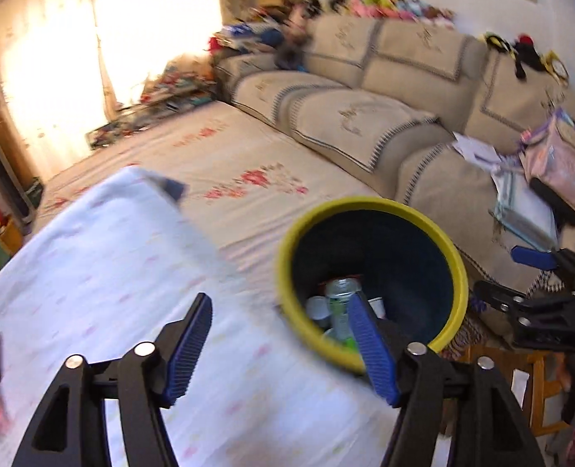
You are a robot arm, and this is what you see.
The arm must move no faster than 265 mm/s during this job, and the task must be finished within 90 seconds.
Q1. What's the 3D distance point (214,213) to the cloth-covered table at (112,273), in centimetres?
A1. 83.7

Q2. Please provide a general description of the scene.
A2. The photo shows an indoor room with a white-covered surface in the foreground and a light-coloured sofa with dark-trimmed cushions behind it. Bright light enters through a curtained window at the upper left, and assorted colourful items rest on and around the sofa. Part of another black mechanical device is visible at the right edge.

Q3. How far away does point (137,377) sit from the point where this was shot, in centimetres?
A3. 5.5

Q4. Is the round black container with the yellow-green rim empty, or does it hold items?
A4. The container holds a few items, including a clear, jar-like object.

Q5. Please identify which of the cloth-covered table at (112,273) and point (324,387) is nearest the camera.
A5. point (324,387)

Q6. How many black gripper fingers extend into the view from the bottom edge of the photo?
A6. Two black gripper fingers extend into the view from the bottom edge.

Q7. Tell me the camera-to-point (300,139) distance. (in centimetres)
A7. 133.7

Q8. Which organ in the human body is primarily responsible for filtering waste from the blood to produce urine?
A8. The kidney is the organ primarily responsible for filtering waste from the blood to produce urine.

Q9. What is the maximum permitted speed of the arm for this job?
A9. The maximum permitted speed of the arm is 265 mm/s.

